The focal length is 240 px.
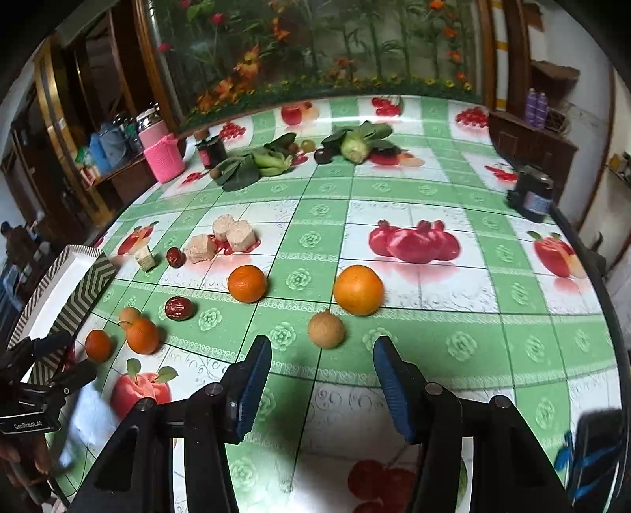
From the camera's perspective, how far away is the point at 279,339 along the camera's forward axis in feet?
0.55

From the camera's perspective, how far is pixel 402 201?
256 mm

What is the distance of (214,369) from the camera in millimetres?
158

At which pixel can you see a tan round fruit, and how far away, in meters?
(326, 330), 0.148 meters

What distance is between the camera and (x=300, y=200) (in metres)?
0.28

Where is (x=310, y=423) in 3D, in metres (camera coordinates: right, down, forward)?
(-0.004, 0.084, 0.126)

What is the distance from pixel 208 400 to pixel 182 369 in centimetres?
12.0

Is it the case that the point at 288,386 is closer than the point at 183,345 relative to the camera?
Yes

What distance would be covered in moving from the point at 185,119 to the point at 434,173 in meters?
1.51

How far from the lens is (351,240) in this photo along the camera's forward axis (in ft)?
0.73

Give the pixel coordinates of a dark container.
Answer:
[532, 197]

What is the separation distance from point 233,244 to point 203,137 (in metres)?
0.34

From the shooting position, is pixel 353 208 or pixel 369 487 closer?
pixel 369 487

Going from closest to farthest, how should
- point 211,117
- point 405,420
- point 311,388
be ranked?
point 405,420, point 311,388, point 211,117

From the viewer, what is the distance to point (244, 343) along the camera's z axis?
169mm

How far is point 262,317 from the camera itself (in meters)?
0.18

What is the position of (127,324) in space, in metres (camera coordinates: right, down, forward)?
(-0.173, 0.040, 0.169)

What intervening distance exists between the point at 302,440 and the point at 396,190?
27.6cm

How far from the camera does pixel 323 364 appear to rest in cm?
15.1
